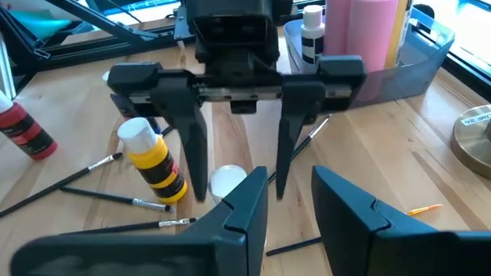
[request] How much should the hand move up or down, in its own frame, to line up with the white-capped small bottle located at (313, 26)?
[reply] 6.0 cm up
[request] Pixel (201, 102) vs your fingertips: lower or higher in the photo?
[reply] higher
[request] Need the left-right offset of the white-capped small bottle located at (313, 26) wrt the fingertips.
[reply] 4.6 cm right
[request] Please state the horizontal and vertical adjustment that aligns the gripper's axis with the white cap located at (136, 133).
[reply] 12.3 cm left, 2.6 cm down
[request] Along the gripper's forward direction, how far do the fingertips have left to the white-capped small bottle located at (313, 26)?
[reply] about 26.9 cm
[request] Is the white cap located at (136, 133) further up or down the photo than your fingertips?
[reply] up
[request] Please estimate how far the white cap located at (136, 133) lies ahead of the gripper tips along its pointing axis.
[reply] about 11.4 cm
